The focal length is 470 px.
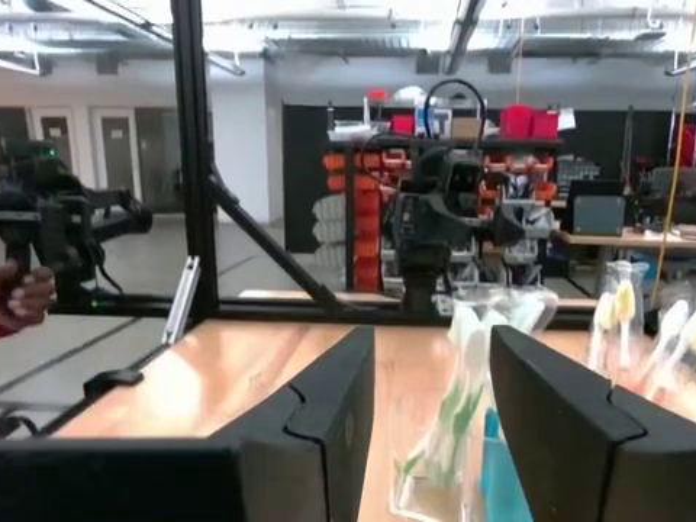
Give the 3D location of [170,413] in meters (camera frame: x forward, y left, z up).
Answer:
(0.509, 0.185, -0.161)

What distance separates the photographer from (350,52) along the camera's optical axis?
16.138ft

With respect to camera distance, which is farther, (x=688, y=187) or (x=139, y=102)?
(x=139, y=102)

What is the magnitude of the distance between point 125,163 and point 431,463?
5616mm

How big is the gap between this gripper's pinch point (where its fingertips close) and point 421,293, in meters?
0.661

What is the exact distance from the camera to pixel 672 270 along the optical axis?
11.008ft

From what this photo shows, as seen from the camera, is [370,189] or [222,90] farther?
[222,90]

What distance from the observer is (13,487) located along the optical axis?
3.8 centimetres

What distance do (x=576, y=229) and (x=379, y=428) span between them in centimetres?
210.7

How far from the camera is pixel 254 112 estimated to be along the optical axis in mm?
5246

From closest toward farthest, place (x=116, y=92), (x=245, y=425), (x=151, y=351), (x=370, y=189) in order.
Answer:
(x=245, y=425), (x=151, y=351), (x=370, y=189), (x=116, y=92)

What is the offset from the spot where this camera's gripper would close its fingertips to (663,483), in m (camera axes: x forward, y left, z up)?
(-0.061, -0.013, -0.005)

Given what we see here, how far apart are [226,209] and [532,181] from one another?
6.289 feet

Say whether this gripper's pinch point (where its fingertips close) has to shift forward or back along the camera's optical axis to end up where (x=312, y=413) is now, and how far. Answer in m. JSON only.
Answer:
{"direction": "back", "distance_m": 0.042}

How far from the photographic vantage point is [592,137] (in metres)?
3.722

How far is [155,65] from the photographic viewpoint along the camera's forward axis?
5.127 meters

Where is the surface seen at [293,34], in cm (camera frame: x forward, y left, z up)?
(485.3, 54.5, 232.0)

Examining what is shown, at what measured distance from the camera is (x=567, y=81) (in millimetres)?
4675

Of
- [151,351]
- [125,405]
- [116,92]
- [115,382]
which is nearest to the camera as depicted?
[125,405]

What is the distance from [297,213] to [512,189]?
2.462 metres

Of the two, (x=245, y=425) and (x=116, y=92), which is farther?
(x=116, y=92)

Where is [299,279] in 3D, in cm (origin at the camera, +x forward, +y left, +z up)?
(77.8, 7.7, -3.0)

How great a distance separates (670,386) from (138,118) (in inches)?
224.83

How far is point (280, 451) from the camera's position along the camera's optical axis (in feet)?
0.147

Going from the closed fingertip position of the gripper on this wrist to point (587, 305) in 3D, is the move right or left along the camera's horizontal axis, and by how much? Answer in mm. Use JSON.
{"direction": "right", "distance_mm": 402}

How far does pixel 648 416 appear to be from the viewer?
2.39 inches

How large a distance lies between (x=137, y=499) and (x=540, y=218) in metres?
2.470
